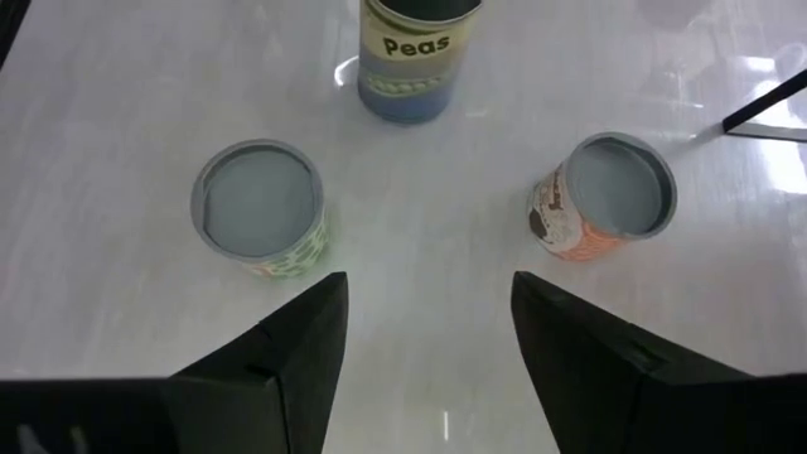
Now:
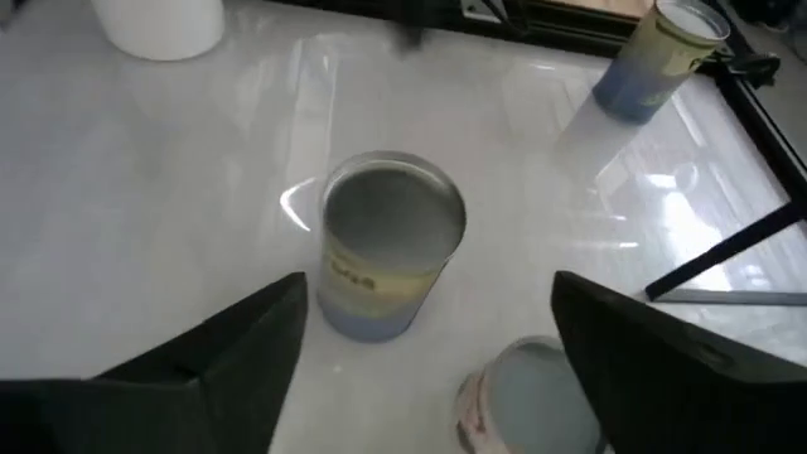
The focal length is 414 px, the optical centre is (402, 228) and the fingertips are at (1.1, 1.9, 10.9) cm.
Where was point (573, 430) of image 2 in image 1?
[637, 209]
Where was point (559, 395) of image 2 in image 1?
[627, 182]
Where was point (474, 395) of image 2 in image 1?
[551, 182]
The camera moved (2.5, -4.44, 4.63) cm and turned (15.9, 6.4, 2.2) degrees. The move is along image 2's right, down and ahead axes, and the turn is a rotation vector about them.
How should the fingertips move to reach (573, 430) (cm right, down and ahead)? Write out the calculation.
Match in image 1: (637, 209)
Lens distortion: small
Corrected for the turn = (637, 209) rotated by (-15.9, -6.4, -2.2) degrees = (585, 316)
Parallax in y = 316 − 430 = -114 px
Pixels from centre = 316 − 228 = 88 px
Depth = (focal length × move down − pixels from centre × move ahead) / parallax = (414 × (-4.44) − 88 × 4.63) / (-114) = (-1838.16 − 407.44) / (-114) = -2245.6 / (-114) = 19.7 cm
Right of the camera = (x − centre x) × depth / focal length = (573 − 402) × 19.7 / 414 = 8.1 cm
Down from the camera = (y − centre y) × depth / focal length = (430 − 228) × 19.7 / 414 = 9.6 cm
From the fingertips = (right, down, depth) − fingertips = (8.1, 9.6, 19.7) − (1.1, 1.9, 10.9) = (7.0, 7.7, 8.8) cm
Between the fingers? no
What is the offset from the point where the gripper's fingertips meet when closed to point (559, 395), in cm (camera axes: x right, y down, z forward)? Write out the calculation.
Match in image 1: (627, 182)
Lens distortion: small
Corrected for the turn = (627, 182) rotated by (-15.9, -6.4, -2.2) degrees = (571, 290)
Parallax in y = 290 − 395 = -105 px
Pixels from centre = 290 − 228 = 62 px
Depth = (focal length × move down − pixels from centre × move ahead) / parallax = (414 × (-4.44) − 62 × 4.63) / (-105) = (-1838.16 − 287.06) / (-105) = -2125.22 / (-105) = 20.2 cm
Right of the camera ≈ 7.8 cm
Down from the camera ≈ 8.3 cm
From the fingertips = (right, down, depth) − fingertips = (7.8, 8.3, 20.2) − (1.1, 1.9, 10.9) = (6.7, 6.4, 9.3) cm
Between the fingers? no
